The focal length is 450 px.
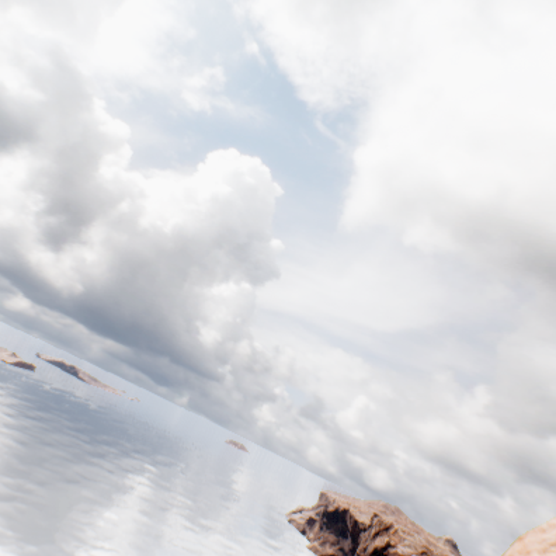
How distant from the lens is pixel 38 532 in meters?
58.9

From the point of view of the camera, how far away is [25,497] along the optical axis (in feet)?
220

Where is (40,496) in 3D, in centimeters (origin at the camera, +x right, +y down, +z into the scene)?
(-3546, 3108, 7008)

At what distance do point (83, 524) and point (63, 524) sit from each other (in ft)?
13.0

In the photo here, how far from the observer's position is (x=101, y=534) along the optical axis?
224 ft

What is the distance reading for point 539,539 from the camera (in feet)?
147

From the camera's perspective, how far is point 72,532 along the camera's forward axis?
6372cm

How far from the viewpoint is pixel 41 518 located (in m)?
63.1

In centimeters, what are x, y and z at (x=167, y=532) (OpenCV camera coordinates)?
(-1920, 4179, 8253)

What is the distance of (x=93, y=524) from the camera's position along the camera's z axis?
7006 cm

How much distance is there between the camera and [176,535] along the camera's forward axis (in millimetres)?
83348

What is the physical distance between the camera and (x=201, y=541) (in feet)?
286

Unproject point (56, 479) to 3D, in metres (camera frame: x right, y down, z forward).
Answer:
(-38.11, 33.09, 80.71)
